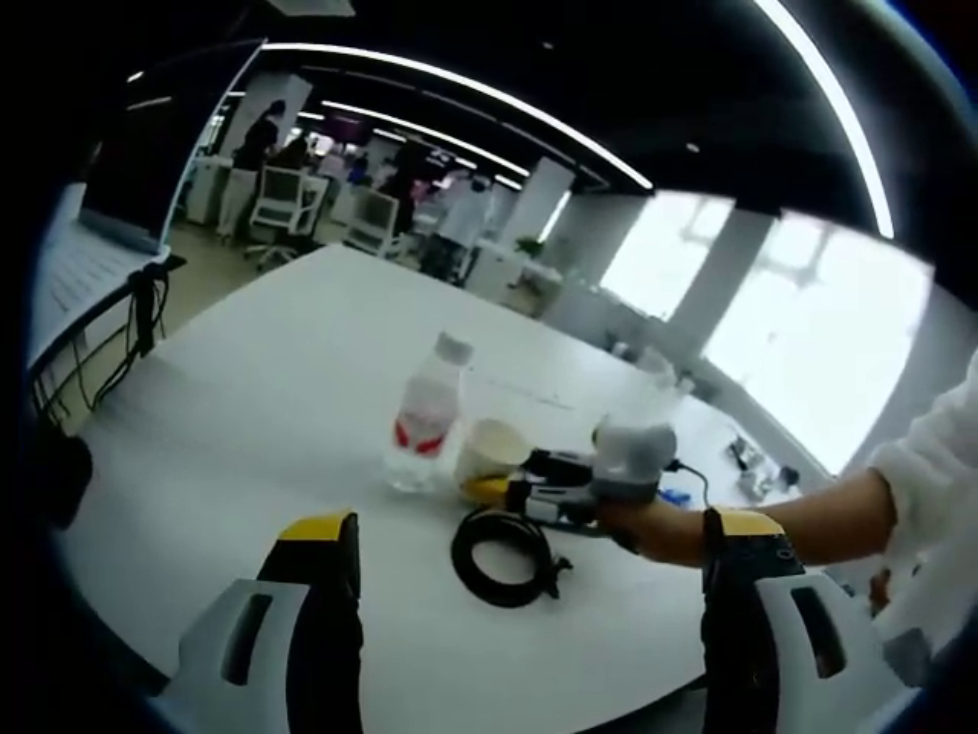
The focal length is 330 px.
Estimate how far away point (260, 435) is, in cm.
25.7
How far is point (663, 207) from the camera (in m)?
3.85
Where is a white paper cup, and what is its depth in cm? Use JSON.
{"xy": [494, 447], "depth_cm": 32.5}
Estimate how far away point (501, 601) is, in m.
0.25
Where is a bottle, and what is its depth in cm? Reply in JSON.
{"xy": [433, 393], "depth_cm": 26.4}
